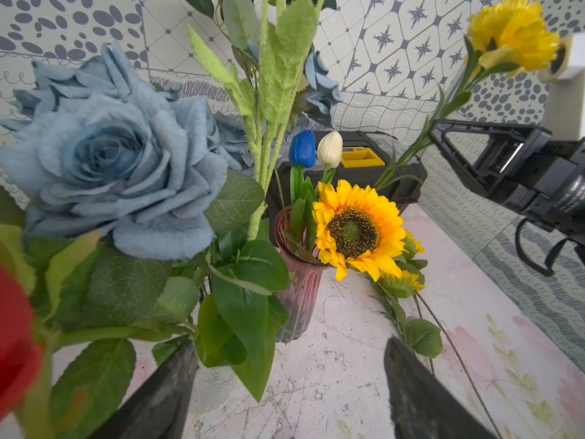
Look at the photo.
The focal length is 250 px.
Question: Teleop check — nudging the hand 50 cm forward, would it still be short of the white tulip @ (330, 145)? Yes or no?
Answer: No.

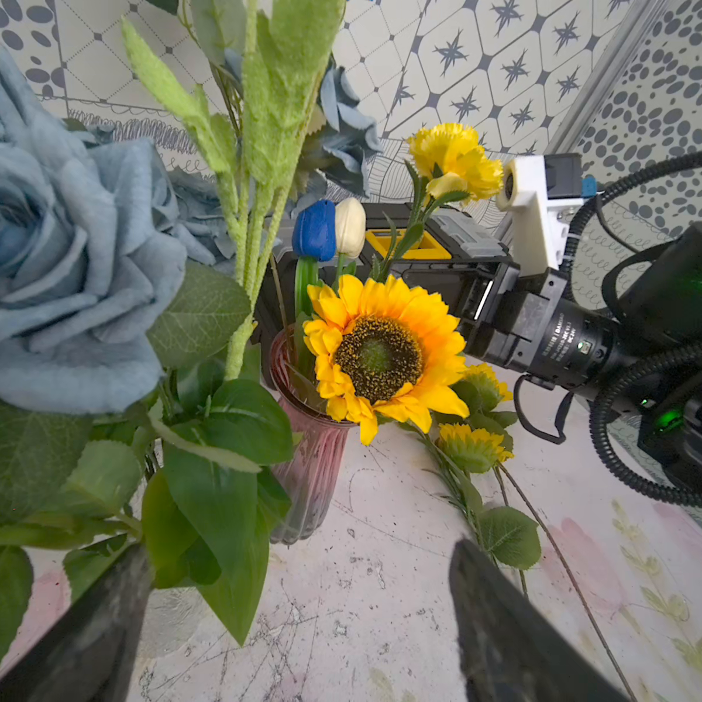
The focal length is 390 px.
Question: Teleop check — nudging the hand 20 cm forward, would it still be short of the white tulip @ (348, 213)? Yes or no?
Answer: Yes.

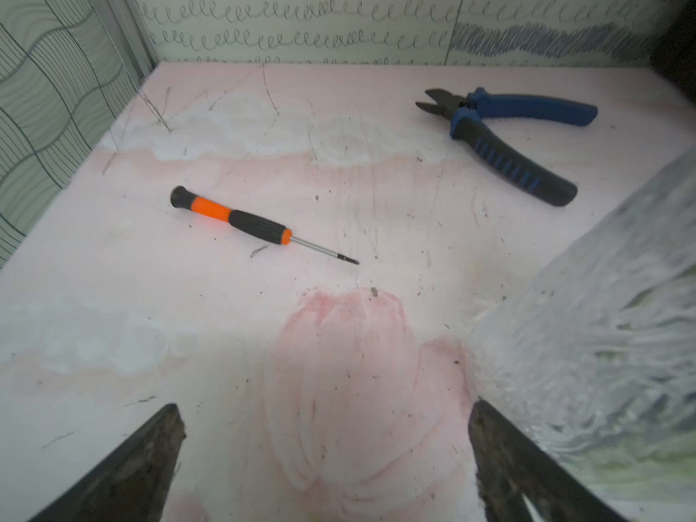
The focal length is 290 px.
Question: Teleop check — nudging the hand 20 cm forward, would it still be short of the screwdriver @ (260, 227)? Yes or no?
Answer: No.

